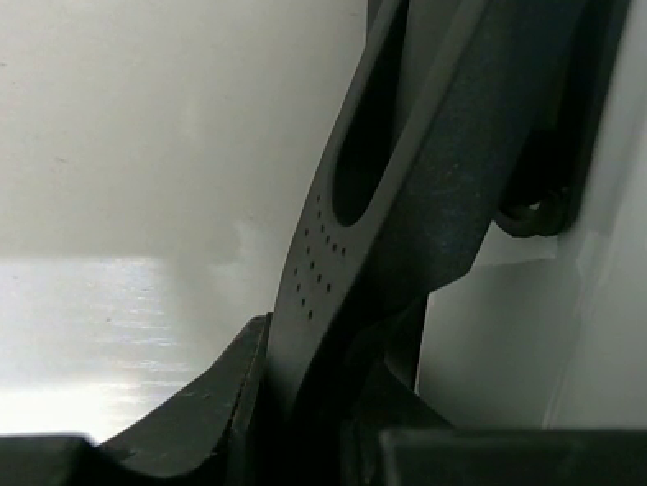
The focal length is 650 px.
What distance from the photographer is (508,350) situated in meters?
0.098

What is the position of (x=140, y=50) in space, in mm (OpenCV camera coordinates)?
(-34, -36, 122)

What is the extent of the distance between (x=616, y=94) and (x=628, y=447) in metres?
0.058

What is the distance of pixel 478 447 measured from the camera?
3.4cm

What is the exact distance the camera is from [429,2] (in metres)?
0.080

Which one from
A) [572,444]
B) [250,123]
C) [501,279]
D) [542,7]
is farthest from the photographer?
[250,123]

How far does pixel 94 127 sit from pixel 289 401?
0.068 metres

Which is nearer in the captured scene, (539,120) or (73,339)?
(539,120)

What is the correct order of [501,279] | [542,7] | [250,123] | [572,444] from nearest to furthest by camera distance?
[572,444] < [542,7] < [501,279] < [250,123]

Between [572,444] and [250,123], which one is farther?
[250,123]

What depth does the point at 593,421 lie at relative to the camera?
0.278 feet

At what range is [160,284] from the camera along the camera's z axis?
151 mm

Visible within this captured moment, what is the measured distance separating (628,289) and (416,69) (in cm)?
3.9

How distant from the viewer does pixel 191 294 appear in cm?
15.6

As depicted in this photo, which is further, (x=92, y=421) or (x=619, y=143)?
(x=92, y=421)

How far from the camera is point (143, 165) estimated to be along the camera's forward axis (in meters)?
0.134

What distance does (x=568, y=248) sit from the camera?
3.41 inches

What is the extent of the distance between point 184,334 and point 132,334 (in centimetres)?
1.3

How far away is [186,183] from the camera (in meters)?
0.140

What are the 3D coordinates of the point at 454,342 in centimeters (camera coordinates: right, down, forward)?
(2.2, 1.7, 10.9)

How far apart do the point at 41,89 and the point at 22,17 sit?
1.3cm

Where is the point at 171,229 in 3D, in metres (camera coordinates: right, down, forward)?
(-0.034, -0.003, 0.145)

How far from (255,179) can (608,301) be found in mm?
86
